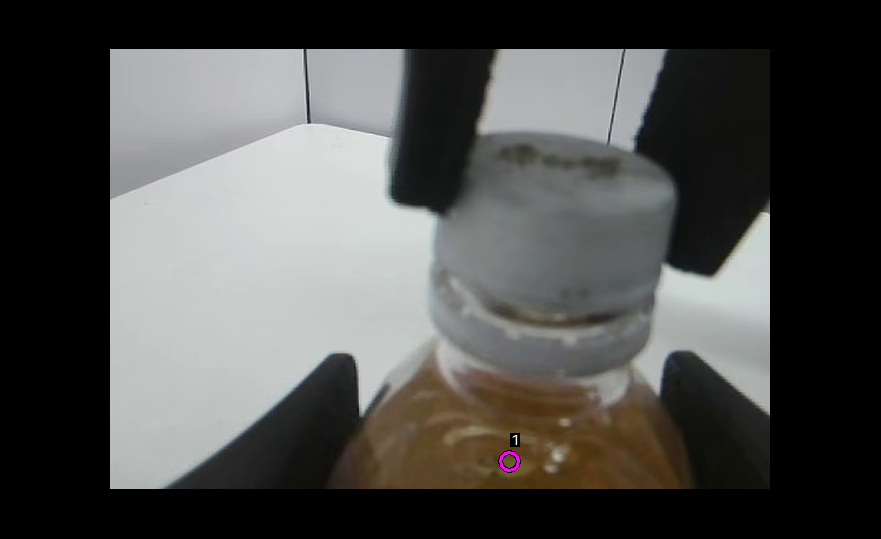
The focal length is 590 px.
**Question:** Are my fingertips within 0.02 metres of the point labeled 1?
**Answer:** No.

